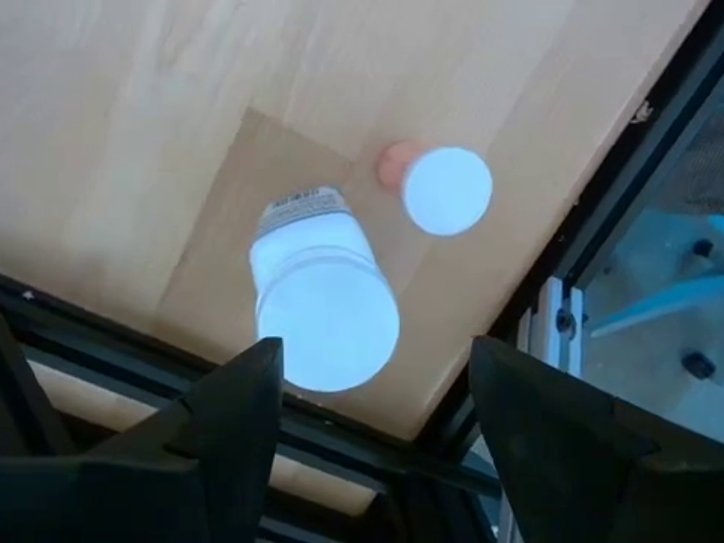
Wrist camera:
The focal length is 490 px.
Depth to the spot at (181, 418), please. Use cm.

6.6cm.

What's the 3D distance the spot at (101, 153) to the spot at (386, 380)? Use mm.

160mm.

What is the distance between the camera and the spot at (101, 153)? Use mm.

185mm.

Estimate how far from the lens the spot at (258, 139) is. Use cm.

19.2cm.

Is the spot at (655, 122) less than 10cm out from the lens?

No.

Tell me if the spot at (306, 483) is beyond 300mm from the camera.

No.

